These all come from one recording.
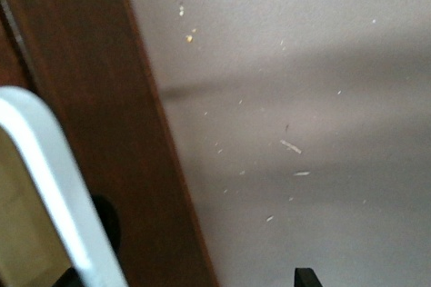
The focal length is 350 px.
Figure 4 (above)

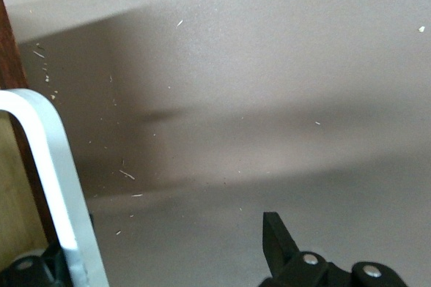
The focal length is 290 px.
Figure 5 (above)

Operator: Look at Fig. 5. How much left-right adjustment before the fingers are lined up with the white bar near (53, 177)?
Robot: 4.6cm left to line up with the white bar near (53, 177).
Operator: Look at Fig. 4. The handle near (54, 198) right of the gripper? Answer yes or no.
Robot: no
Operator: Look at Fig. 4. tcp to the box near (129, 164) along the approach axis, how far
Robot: I'd say 5.5cm.
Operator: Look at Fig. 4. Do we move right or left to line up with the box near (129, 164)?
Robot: Left.
